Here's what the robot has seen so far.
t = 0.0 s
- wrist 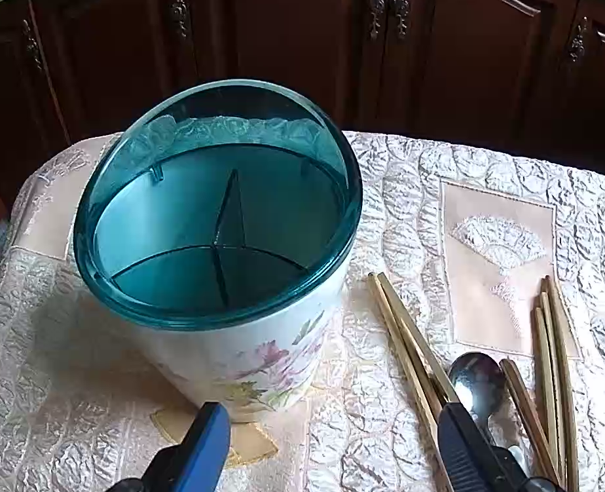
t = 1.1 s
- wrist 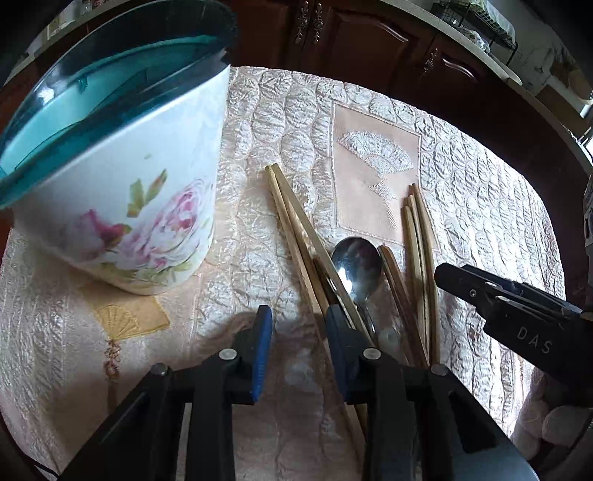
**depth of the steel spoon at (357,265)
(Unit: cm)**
14.1cm, roughly.

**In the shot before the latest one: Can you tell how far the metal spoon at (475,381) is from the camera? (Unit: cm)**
Depth: 20.9cm.

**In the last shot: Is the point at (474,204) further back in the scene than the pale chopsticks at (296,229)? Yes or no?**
Yes

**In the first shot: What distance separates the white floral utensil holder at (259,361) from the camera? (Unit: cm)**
Roughly 14.8cm from the viewpoint.

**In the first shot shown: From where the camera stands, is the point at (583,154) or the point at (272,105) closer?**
The point at (272,105) is the nearer one.

